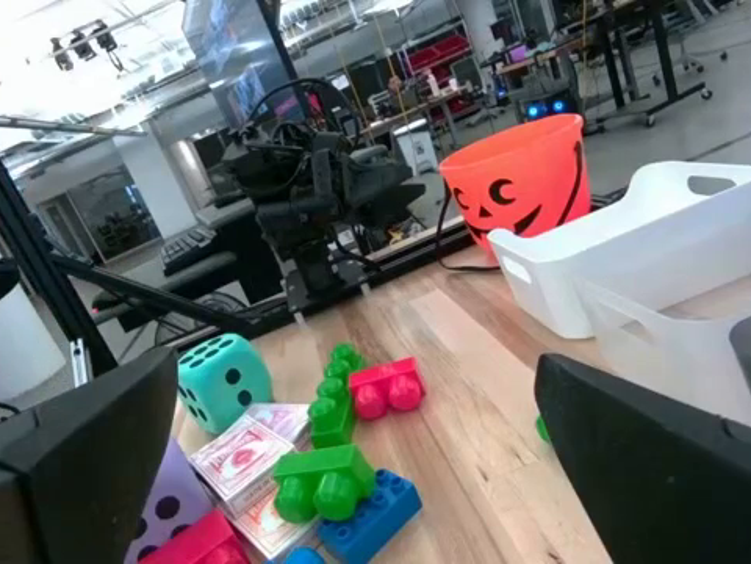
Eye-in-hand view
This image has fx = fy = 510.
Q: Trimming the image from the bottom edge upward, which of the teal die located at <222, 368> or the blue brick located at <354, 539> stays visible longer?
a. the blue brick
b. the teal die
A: b. the teal die
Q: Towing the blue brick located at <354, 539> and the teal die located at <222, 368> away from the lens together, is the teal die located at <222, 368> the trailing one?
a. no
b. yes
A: a. no
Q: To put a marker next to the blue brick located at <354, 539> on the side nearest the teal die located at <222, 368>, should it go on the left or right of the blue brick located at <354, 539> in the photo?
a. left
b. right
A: a. left
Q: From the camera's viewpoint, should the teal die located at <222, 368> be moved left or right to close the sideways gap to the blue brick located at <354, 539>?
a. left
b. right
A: b. right
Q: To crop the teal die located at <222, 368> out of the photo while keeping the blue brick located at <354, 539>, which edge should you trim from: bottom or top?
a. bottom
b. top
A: b. top
